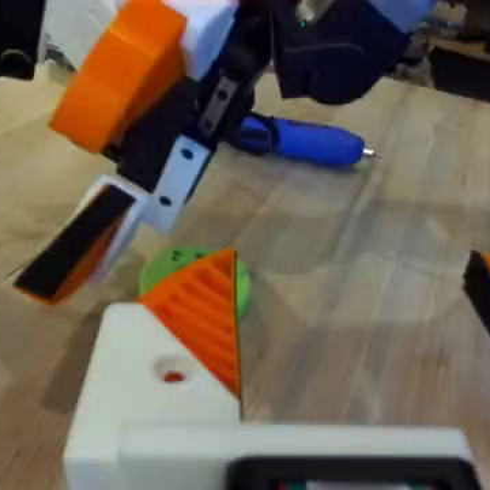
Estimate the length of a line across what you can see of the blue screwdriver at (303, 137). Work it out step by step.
Physical size ~ 4.3 cm
Edge pixels: (300, 160), (306, 123)
Size in the image = sqrt((306 - 300)**2 + (160 - 123)**2) = 37 px
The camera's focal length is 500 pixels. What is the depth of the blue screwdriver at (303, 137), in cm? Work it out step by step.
Distance = focal length * physical size / size in the image = 500 * 4.3 / 37 = 58.1 cm
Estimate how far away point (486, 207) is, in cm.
58.0
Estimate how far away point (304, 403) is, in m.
0.338
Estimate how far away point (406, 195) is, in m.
0.579
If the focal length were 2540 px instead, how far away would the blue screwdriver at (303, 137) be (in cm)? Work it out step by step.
Distance = focal length * physical size / size in the image = 2540 * 4.3 / 37 = 295.2 cm
